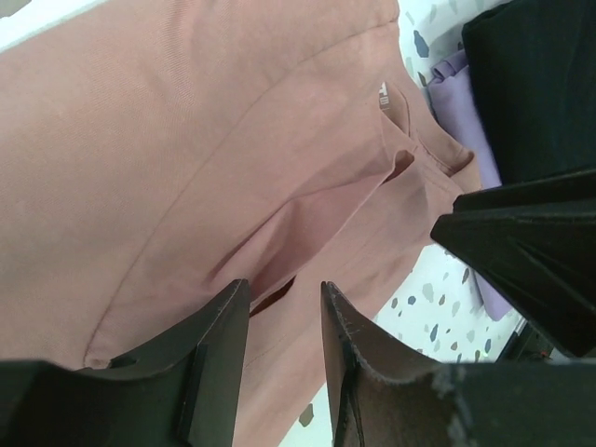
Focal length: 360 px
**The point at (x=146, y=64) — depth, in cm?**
13.9 centimetres.

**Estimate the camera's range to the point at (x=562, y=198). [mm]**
162 millimetres.

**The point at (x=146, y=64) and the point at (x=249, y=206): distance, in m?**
0.076 metres.

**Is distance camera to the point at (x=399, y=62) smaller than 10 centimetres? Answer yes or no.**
No.

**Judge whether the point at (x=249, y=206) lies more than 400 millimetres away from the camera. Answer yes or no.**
No.

